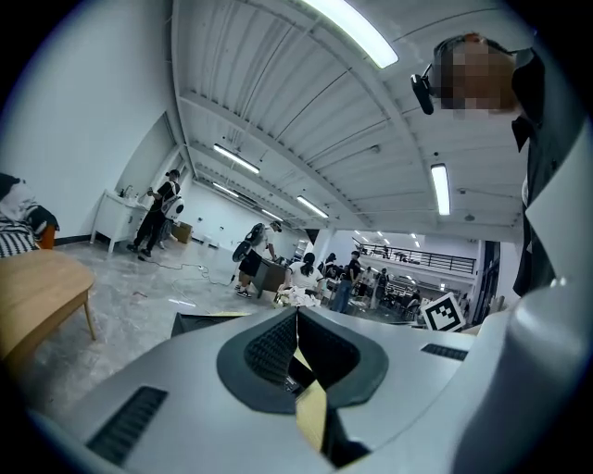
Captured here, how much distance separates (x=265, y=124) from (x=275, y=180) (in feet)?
6.578

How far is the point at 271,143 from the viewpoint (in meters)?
2.266

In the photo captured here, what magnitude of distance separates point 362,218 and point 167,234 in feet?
17.322

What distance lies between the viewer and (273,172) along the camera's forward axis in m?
3.545

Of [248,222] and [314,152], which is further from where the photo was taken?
[248,222]

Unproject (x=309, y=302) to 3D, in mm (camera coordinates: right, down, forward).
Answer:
(50, 220, 467)

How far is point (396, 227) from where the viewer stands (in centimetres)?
355.9

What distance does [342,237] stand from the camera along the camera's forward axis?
15.754 ft

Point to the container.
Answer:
(199,325)

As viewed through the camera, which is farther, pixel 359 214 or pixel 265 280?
pixel 359 214

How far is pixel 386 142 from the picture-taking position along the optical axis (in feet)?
4.977

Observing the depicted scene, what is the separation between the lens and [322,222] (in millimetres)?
4811

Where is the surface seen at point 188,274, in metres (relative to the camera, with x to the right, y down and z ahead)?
(-1.922, 0.631, 2.157)

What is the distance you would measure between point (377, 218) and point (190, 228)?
6028 millimetres

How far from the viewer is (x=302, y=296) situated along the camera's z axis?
0.494 metres

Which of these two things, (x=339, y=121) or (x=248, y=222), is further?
(x=248, y=222)

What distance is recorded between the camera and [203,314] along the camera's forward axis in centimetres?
137.3

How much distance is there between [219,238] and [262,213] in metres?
1.729
